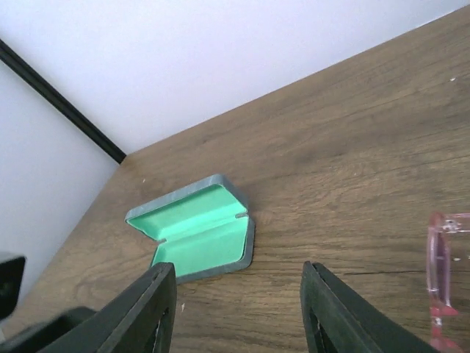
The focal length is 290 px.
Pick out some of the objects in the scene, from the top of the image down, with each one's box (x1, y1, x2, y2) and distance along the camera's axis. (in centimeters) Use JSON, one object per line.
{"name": "green and gray case", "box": [126, 174, 255, 283], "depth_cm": 38.4}
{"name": "pink transparent plastic object", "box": [427, 212, 470, 352], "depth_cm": 20.8}

